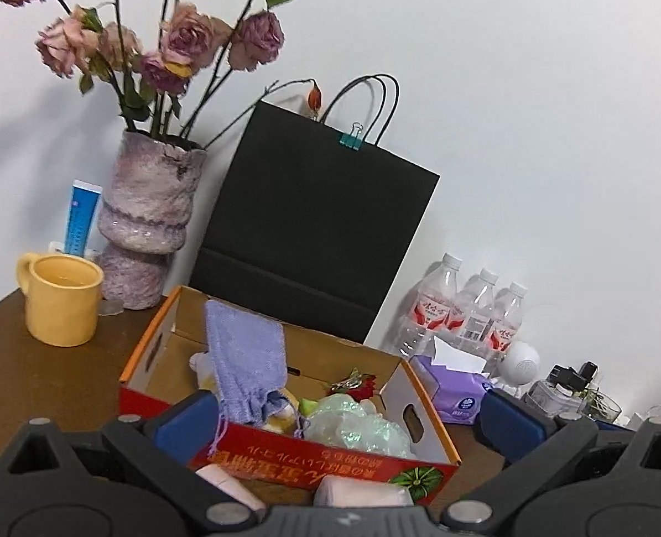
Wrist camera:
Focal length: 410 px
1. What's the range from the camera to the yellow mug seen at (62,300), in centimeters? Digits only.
37.7
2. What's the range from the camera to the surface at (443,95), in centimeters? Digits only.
59.2
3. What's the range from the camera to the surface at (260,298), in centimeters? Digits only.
53.6
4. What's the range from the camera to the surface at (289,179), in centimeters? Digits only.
50.3
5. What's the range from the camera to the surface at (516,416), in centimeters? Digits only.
10.8
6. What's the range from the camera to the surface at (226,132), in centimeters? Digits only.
58.0
